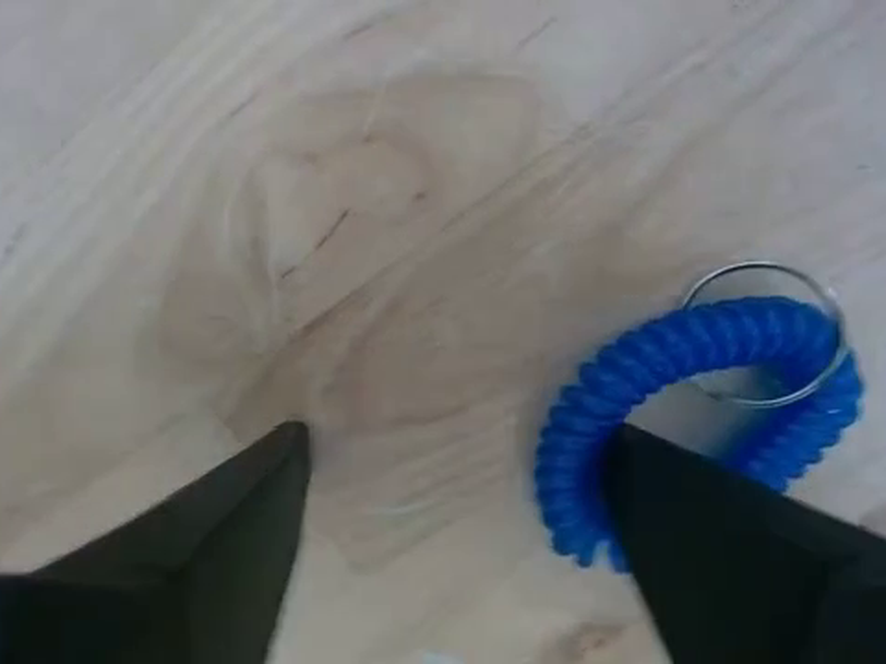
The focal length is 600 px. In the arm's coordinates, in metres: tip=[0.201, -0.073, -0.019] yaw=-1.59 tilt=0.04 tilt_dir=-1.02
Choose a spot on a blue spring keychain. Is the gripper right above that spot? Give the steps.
Blue spring keychain: at (781, 334)
Going straight down, the gripper lands at: (445, 441)
Gap right in the image ≈ 0.051 m
Gap up in the image ≈ 0.024 m
Image right, in the arm's axes = (cos(yaw), sin(yaw)) = (cos(-1.59), sin(-1.59)) = (-0.019, -1.000)
Image up, in the arm's axes = (-sin(yaw), cos(yaw)) = (1.000, -0.019)
Move = gap right × image right + gap up × image up = 0.051 × (-0.019, -1.000) + 0.024 × (1.000, -0.019) = (0.023, -0.051) m
New position = tip + move = (0.201, -0.073) + (0.023, -0.051) = (0.224, -0.124) m
Distance to move = √(0.023² + (-0.051)²) = 0.056 m
Lined up (within 0.02 m)? 0.056 ≥ 0.02, so no
